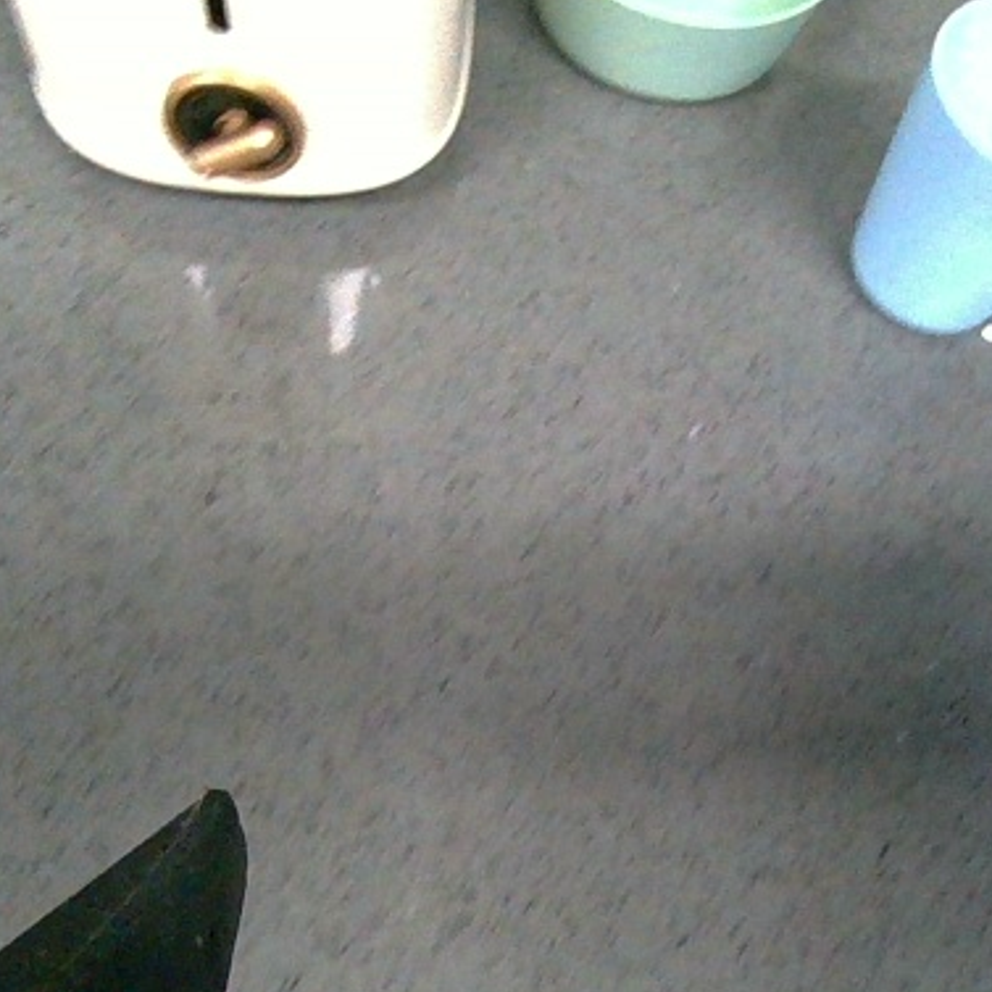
(1) If the toaster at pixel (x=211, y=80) were nudged toward the picture's centre line, which way would it travel, right or left?
Solution: Right
(2) A stop to keep the toaster from being dragged toward the gripper should go on which side of the toaster, left or right, in the camera's view?
Solution: Right
